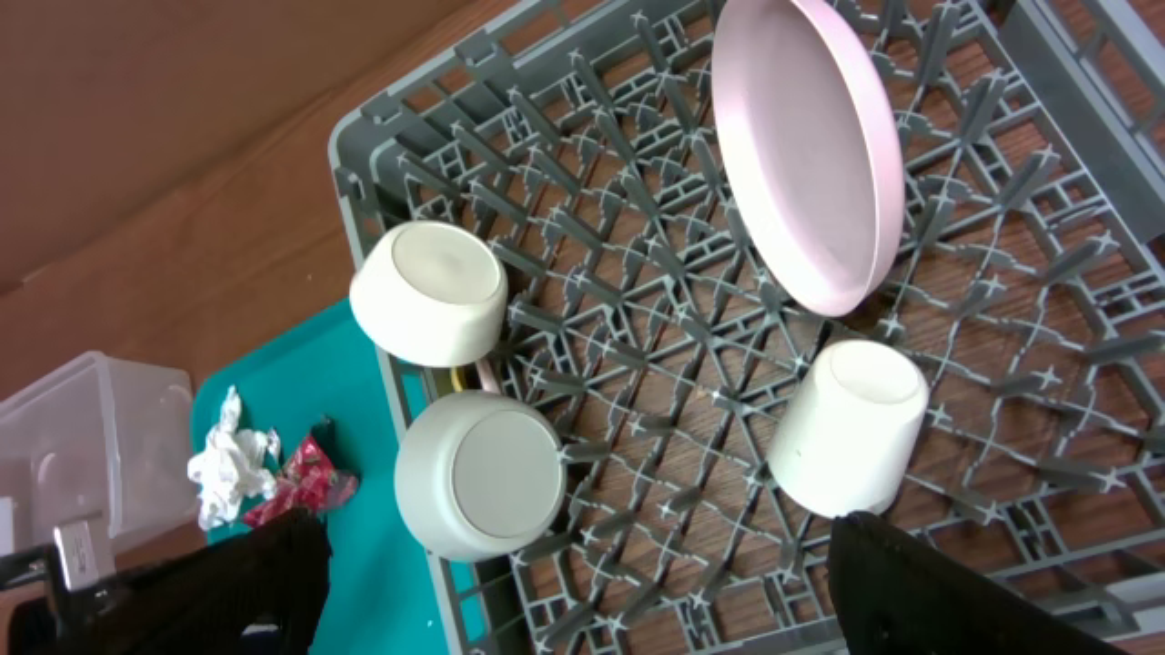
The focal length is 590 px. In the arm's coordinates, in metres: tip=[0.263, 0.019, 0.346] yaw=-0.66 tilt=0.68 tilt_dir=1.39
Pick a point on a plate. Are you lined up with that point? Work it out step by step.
Plate: pixel (812, 155)
Spot straight below the gripper: (751, 451)
Offset right in the picture: about 0.047 m
Offset up in the picture: about 0.171 m
Picture right, in the arm's axes = (cos(yaw), sin(yaw)) = (cos(-0.66), sin(-0.66)) = (0.790, -0.613)
Picture up, in the arm's axes = (-sin(yaw), cos(yaw)) = (0.613, 0.790)
Move = offset right * picture right + offset up * picture up = 0.047 * (0.790, -0.613) + 0.171 * (0.613, 0.790) = (0.142, 0.106) m
Target = tip + move = (0.263, 0.019) + (0.142, 0.106) = (0.405, 0.125) m
Distance to move = sqrt(0.142^2 + 0.106^2) = 0.177 m
Lined up (within 0.02 m)? 0.177 >= 0.02, so no
